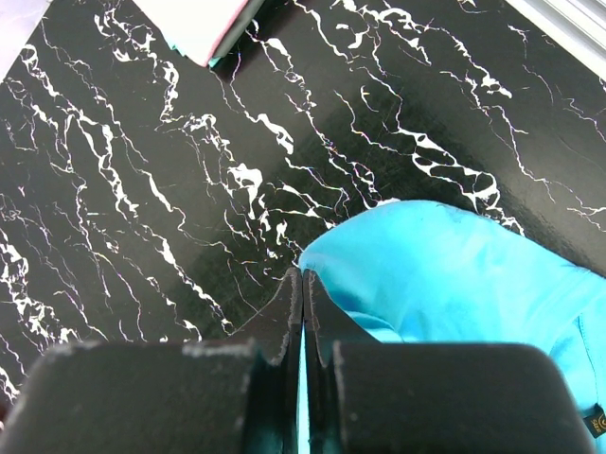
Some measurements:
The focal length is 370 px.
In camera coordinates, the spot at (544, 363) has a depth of 0.033m.
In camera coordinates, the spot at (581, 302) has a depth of 0.267m.
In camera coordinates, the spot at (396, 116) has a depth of 0.320m.
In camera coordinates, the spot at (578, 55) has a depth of 0.275m.
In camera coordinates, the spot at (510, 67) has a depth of 0.289m.
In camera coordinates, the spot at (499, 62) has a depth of 0.292m.
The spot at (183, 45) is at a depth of 0.353m.
